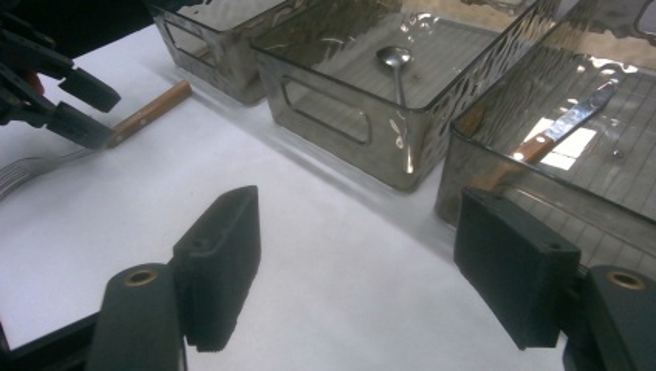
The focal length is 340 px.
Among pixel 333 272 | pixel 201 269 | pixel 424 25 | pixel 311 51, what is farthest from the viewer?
pixel 424 25

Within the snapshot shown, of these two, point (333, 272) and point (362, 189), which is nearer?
point (333, 272)

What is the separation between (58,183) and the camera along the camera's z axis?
289mm

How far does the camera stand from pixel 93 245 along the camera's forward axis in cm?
24.3

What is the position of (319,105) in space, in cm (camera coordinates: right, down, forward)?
(-0.7, -6.9, 29.2)

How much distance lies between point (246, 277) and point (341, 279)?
13.3 centimetres

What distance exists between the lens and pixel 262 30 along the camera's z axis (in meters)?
0.293

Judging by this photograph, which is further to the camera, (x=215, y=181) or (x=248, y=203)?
(x=215, y=181)

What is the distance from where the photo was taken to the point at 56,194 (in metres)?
0.280

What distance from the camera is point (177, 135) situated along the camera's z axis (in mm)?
315

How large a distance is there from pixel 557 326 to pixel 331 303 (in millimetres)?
143

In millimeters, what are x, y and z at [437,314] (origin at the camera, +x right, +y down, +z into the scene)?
(62, 73, 190)

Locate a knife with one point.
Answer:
(559, 127)

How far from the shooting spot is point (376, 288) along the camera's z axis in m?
0.204

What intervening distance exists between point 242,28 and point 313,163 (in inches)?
5.02

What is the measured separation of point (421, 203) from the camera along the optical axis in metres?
0.239

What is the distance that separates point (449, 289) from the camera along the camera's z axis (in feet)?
0.651

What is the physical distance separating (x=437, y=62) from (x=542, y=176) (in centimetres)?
23.3
